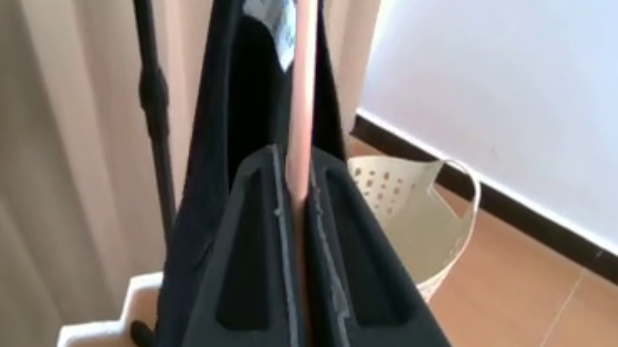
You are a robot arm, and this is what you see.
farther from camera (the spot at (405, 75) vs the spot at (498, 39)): spot at (405, 75)
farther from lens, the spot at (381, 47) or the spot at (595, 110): spot at (381, 47)
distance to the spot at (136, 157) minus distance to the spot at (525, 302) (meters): -0.41
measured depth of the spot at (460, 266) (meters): 1.50
